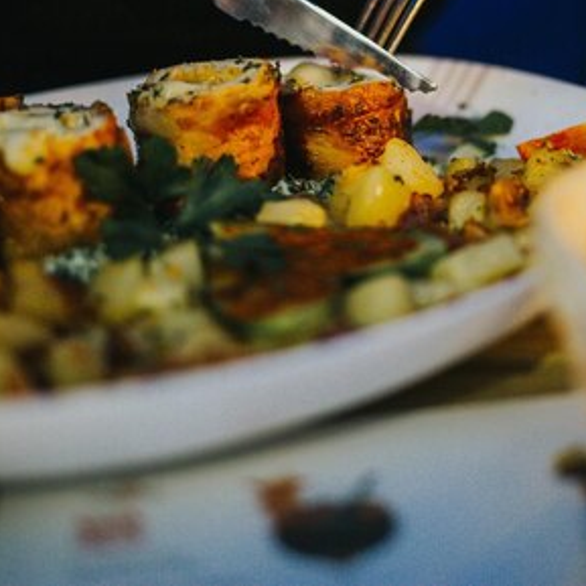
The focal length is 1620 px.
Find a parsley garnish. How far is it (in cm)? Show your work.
Position in the image: (163, 195)
Edges: (88, 193), (266, 197)
Span in the image = sqrt((266 - 88)**2 + (197 - 193)**2) = 178 px
Actual span ~ 5.4 cm
Distance = focal length * actual span / span in the image = 1620 * 5.4 / 178 = 49.1 cm
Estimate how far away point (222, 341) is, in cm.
40.7
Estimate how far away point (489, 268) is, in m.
0.44
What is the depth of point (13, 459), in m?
0.38
